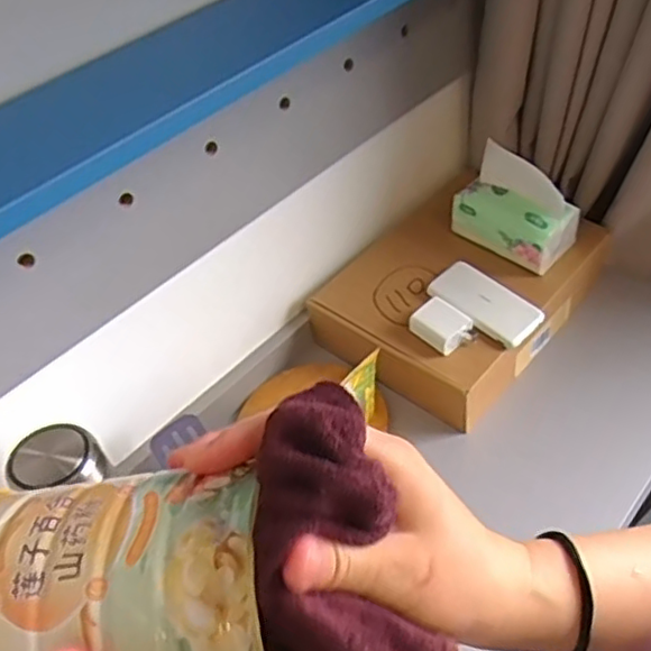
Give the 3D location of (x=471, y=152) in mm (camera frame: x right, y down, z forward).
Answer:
(231, -269, 1092)

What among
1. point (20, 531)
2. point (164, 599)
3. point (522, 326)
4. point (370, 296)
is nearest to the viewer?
point (164, 599)

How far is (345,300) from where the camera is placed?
0.930 meters

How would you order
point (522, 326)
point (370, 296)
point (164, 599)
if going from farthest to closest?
point (370, 296)
point (522, 326)
point (164, 599)

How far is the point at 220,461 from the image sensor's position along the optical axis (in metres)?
0.266

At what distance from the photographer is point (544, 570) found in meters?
0.296

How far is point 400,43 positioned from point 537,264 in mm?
323

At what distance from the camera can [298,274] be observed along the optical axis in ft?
3.481

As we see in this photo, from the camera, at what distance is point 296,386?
0.940 metres

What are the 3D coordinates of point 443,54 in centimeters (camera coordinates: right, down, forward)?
(16.1, -36.0, 94.6)

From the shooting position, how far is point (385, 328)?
884 millimetres

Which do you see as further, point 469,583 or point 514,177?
point 514,177

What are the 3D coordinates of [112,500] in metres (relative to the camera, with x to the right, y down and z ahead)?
(-0.075, 0.063, 0.266)

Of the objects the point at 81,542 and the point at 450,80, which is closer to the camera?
the point at 81,542

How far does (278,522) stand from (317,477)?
1.8cm

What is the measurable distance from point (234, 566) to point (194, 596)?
0.015m

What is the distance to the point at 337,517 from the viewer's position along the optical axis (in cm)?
23.7

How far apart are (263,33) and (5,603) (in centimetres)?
56.0

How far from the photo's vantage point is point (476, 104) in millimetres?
1030

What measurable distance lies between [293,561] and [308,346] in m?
0.774

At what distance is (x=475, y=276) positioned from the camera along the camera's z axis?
0.916m

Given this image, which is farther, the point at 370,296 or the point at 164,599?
the point at 370,296

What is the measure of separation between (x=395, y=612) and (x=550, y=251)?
2.381 feet
